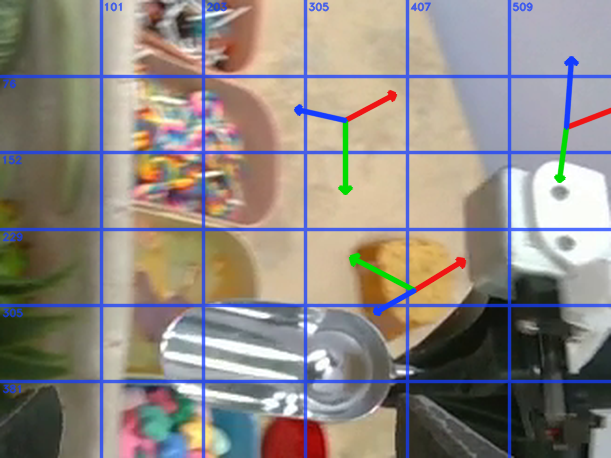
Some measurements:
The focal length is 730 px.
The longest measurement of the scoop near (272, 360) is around 4.7 in.
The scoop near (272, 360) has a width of 2.2 in.
